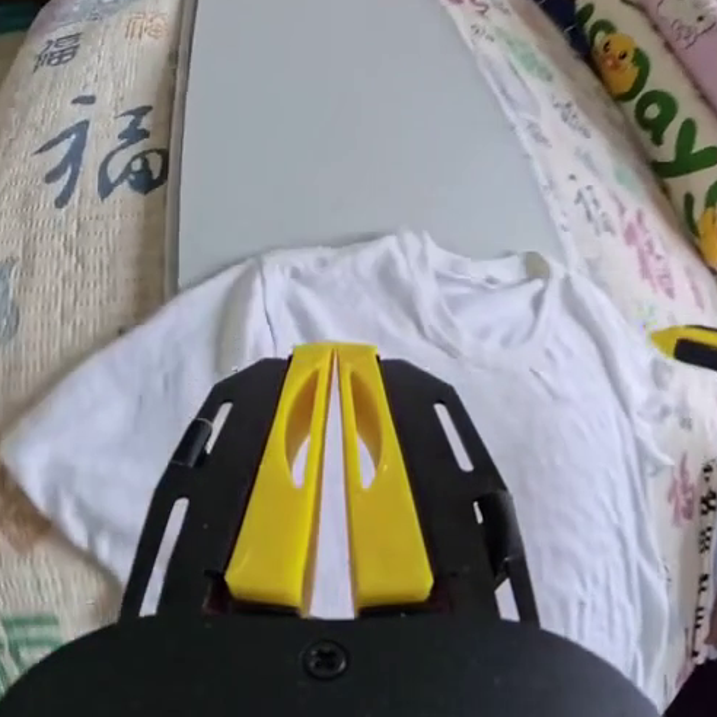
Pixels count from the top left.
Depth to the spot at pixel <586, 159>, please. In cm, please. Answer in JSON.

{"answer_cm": 63.1}

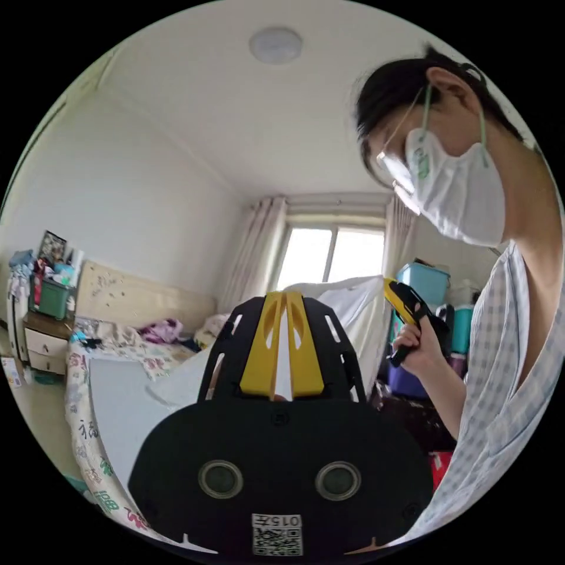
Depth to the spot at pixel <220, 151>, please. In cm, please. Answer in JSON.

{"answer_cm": 158.7}

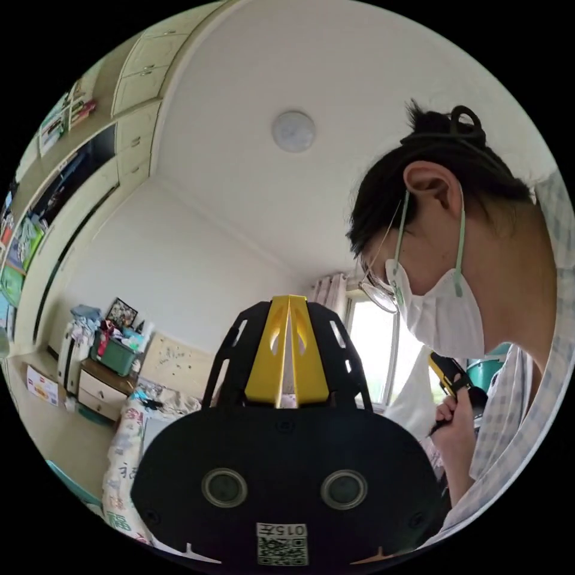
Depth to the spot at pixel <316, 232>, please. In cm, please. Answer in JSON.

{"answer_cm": 208.0}

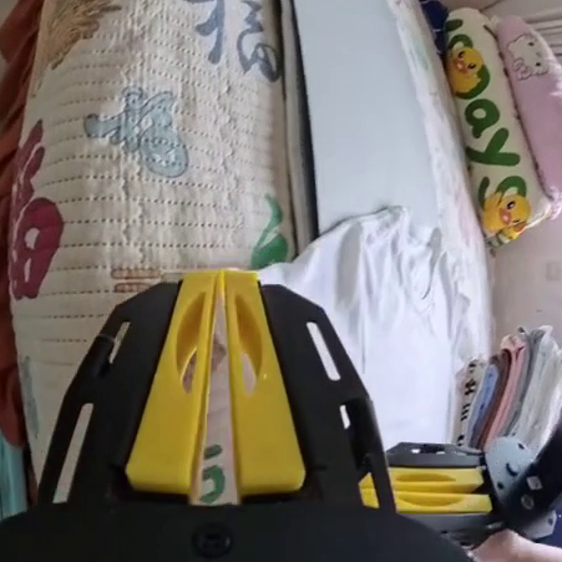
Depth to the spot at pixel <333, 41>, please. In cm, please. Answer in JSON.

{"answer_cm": 34.9}

